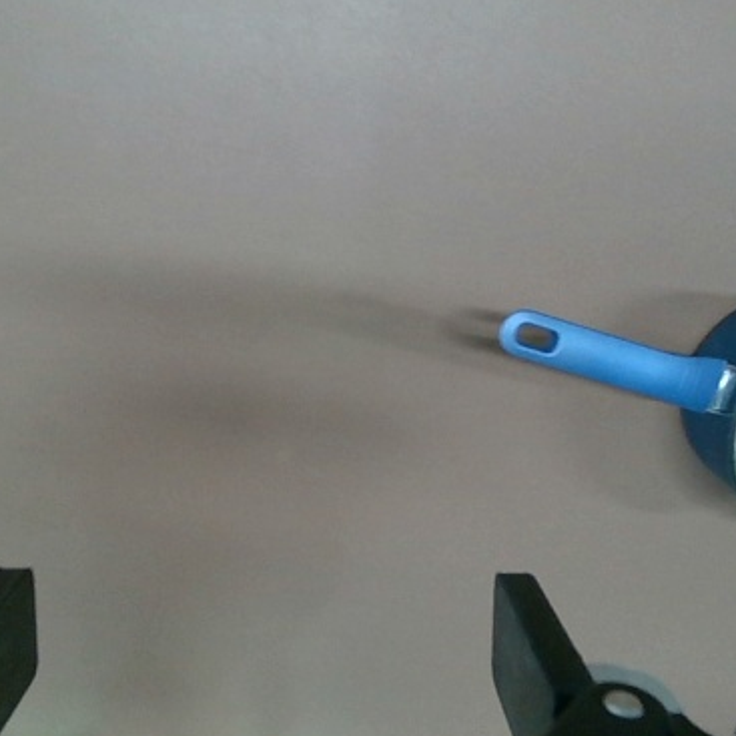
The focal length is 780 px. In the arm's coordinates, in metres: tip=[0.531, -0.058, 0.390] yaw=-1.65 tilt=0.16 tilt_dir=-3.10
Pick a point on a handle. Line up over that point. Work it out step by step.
Handle: at (686, 384)
Where the gripper would land: (290, 242)
Error right in the picture ≈ 0.253 m
Error up in the picture ≈ -0.084 m
Picture right, in the arm's axes = (cos(yaw), sin(yaw)) = (cos(-1.65), sin(-1.65)) = (-0.079, -0.997)
Picture up, in the arm's axes = (-sin(yaw), cos(yaw)) = (0.997, -0.079)
Move = error right * picture right + error up * picture up = 0.253 * (-0.079, -0.997) + (-0.084) * (0.997, -0.079) = (-0.104, -0.246) m
New position = tip + move = (0.531, -0.058) + (-0.104, -0.246) = (0.427, -0.304) m
Length of the move = sqrt((-0.104)^2 + (-0.246)^2) = 0.267 m
Lined up already (within 0.02 m)? 0.267 >= 0.02, so no
